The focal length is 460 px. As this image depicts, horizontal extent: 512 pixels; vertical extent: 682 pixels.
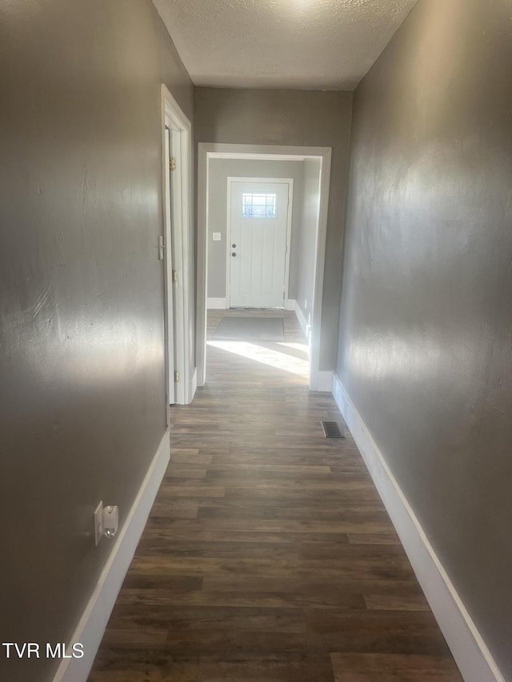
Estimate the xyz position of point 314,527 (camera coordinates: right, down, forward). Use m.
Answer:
(0.28, 0.91, 2.23)

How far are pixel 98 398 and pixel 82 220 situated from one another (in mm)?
577

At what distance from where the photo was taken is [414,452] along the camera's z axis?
202 cm

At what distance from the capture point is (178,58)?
2.83m

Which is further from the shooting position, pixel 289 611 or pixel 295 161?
pixel 295 161

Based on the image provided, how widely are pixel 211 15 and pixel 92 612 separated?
269cm

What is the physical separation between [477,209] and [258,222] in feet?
20.3

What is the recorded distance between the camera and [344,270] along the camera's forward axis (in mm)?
3764

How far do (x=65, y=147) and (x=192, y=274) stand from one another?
8.36 feet

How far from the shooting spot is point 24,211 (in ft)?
3.29

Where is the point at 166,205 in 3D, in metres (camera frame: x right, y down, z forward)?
(-0.56, -0.85, 2.85)

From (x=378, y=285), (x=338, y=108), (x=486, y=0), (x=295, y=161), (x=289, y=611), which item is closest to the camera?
(x=486, y=0)

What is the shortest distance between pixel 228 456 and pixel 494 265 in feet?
6.60

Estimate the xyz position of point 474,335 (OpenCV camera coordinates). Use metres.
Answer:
(0.71, -0.02, 1.50)

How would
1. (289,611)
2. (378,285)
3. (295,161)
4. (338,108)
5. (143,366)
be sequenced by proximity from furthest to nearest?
1. (295,161)
2. (338,108)
3. (378,285)
4. (143,366)
5. (289,611)

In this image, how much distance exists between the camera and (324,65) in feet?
9.77

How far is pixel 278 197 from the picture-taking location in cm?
737

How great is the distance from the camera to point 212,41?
2.66m

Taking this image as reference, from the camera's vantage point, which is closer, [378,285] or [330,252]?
[378,285]

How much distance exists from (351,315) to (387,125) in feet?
4.39

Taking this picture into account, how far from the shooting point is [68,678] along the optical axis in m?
1.28

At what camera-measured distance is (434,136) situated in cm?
188

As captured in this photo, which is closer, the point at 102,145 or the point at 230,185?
the point at 102,145
